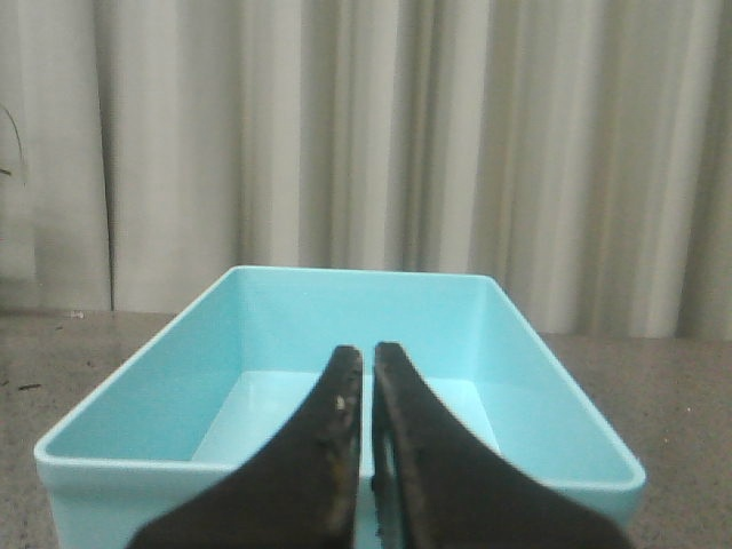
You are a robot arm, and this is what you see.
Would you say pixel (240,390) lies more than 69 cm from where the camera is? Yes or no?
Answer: No
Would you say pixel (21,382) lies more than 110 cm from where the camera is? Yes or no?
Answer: No
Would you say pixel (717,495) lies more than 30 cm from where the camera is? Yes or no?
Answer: Yes
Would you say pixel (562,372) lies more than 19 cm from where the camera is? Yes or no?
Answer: Yes
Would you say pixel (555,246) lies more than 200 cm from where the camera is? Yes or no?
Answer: No
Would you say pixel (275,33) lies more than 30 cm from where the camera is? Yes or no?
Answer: Yes
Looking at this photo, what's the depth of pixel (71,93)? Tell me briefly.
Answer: 63.6 cm.
